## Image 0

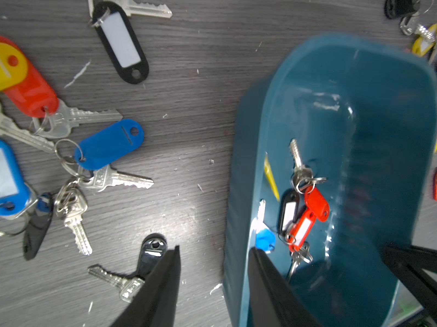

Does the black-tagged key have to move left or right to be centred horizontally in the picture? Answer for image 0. Right.
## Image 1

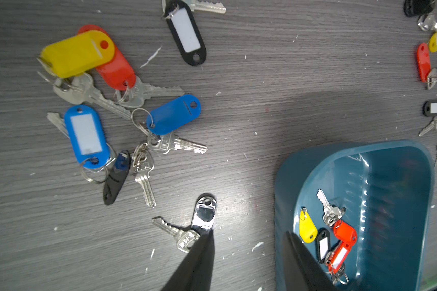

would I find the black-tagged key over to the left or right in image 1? Left.
